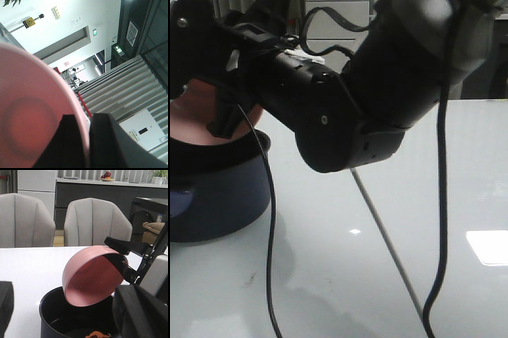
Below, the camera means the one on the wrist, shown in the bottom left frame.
width across the pink bowl @ (91,276)	12.5 cm
the pink bowl @ (91,276) camera depth	41.9 cm
